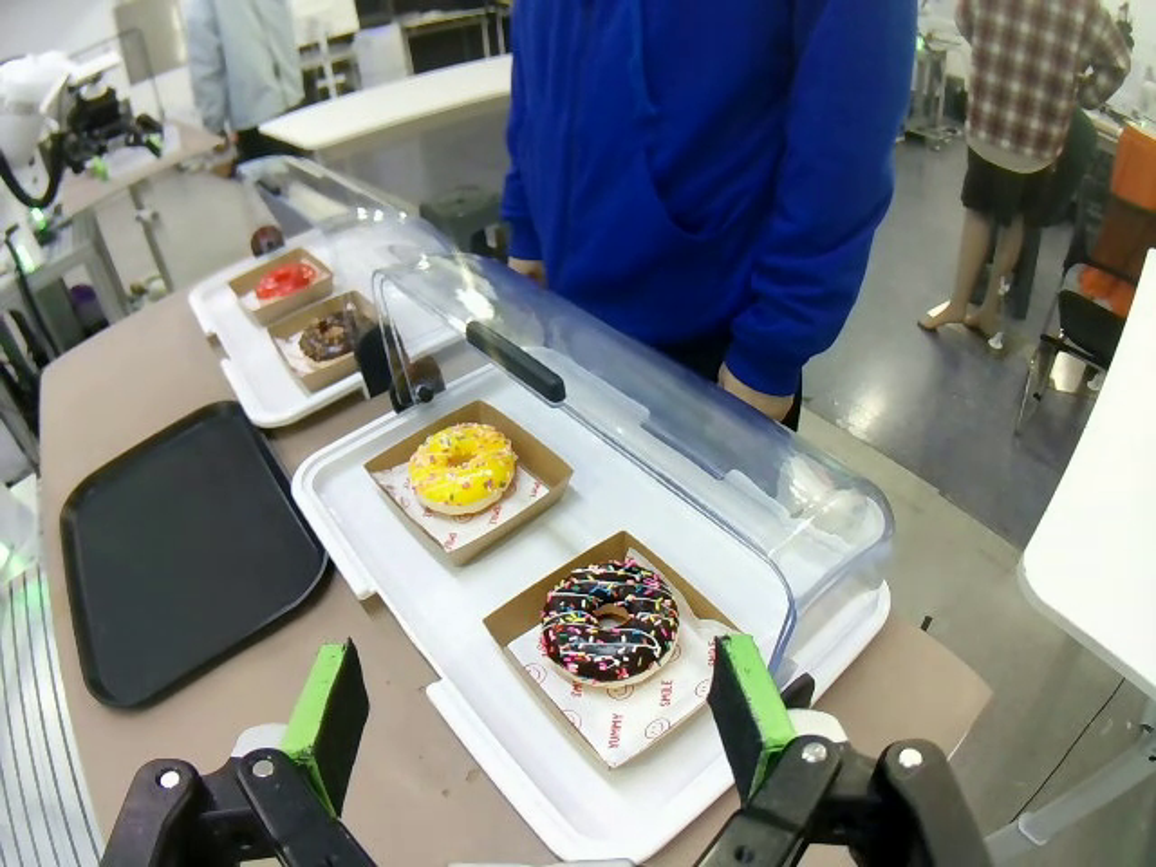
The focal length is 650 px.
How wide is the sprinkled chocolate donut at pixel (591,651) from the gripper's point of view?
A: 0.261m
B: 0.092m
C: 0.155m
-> B: 0.092m
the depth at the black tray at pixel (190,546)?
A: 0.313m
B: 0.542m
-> B: 0.542m
